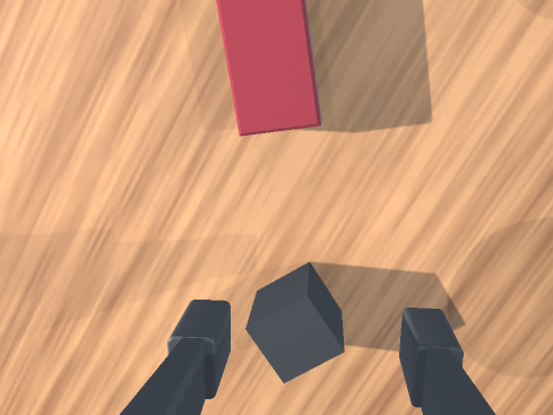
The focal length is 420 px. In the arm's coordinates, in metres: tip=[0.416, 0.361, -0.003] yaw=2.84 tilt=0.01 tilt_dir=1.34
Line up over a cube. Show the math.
Cube: at (296, 323)
Spot straight below the gripper: (318, 227)
Gap right in the image ≈ -0.007 m
Gap up in the image ≈ -0.028 m
Image right, in the arm's axes = (cos(yaw), sin(yaw)) = (cos(2.84), sin(2.84)) = (-0.955, 0.297)
Image up, in the arm's axes = (-sin(yaw), cos(yaw)) = (-0.297, -0.955)
Move = gap right · image right + gap up · image up = -0.007 · (-0.955, 0.297) + (-0.028) · (-0.297, -0.955) = (0.015, 0.025) m
New position = tip + move = (0.416, 0.361) + (0.015, 0.025) = (0.431, 0.386) m
Distance to move = √(0.015² + 0.025²) = 0.029 m
Lined up before the move (within 0.02 m)? 0.029 ≥ 0.02, so no
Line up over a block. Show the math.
Block: at (262, 10)
Spot straight below the gripper: (318, 227)
Gap right in the image ≈ -0.022 m
Gap up in the image ≈ 0.087 m
Image right, in the arm's axes = (cos(yaw), sin(yaw)) = (cos(2.84), sin(2.84)) = (-0.955, 0.297)
Image up, in the arm's axes = (-sin(yaw), cos(yaw)) = (-0.297, -0.955)
Move = gap right · image right + gap up · image up = -0.022 · (-0.955, 0.297) + 0.087 · (-0.297, -0.955) = (-0.005, -0.090) m
New position = tip + move = (0.416, 0.361) + (-0.005, -0.090) = (0.411, 0.271) m
Distance to move = √((-0.005)² + (-0.090)²) = 0.090 m
Lined up before the move (within 0.02 m)? 0.090 ≥ 0.02, so no
